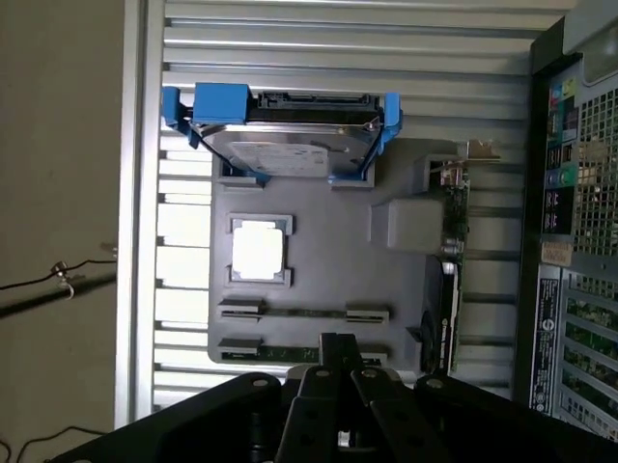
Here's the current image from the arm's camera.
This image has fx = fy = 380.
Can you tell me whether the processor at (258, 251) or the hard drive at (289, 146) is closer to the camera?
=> the hard drive
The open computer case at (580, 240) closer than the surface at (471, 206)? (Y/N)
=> Y
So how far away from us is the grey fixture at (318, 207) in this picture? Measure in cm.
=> about 33.9 cm
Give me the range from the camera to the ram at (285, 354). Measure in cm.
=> about 33.3 cm
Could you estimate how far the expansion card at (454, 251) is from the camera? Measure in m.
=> about 0.266 m
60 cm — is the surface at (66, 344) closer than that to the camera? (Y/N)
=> N
